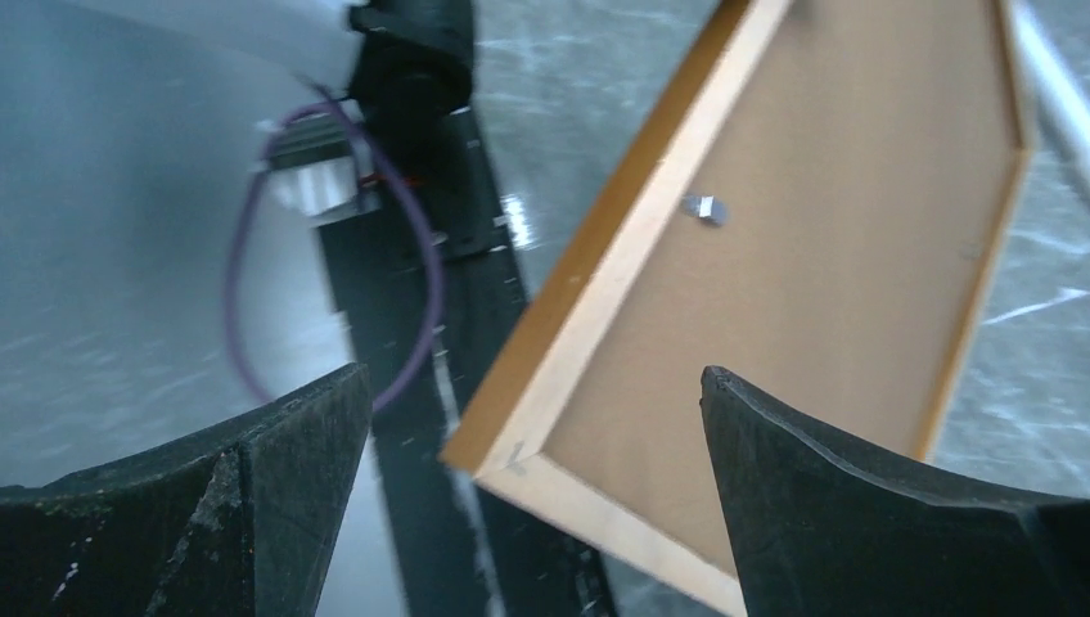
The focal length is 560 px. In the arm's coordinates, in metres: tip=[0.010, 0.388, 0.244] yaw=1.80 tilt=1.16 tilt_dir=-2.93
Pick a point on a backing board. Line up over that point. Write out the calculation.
Backing board: pixel (823, 257)
Going straight down, the gripper lands at: (533, 379)
Error right in the image ≈ 0.134 m
Error up in the image ≈ 0.071 m
Image right, in the arm's axes = (cos(yaw), sin(yaw)) = (cos(1.80), sin(1.80)) = (-0.227, 0.974)
Image up, in the arm's axes = (-sin(yaw), cos(yaw)) = (-0.974, -0.227)
Move = error right × image right + error up × image up = 0.134 × (-0.227, 0.974) + 0.071 × (-0.974, -0.227) = (-0.100, 0.114) m
New position = tip + move = (0.010, 0.388) + (-0.100, 0.114) = (-0.090, 0.502) m
Distance to move = √((-0.100)² + 0.114²) = 0.152 m
Lined up before the move (within 0.02 m)? 0.152 ≥ 0.02, so no
